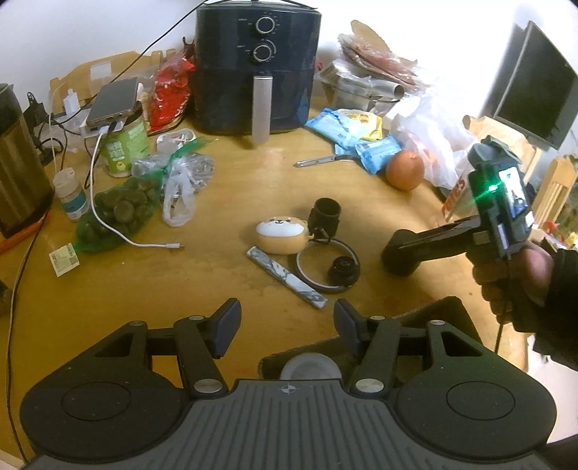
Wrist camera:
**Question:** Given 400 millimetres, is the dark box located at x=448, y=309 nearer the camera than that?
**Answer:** Yes.

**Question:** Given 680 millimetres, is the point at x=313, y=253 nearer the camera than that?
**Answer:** Yes.

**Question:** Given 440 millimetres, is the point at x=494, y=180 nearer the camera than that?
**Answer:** Yes.

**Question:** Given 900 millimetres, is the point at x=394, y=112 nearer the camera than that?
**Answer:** Yes.

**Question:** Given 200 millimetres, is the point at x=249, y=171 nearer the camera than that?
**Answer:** No.

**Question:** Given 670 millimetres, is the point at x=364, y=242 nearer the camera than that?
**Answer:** Yes.

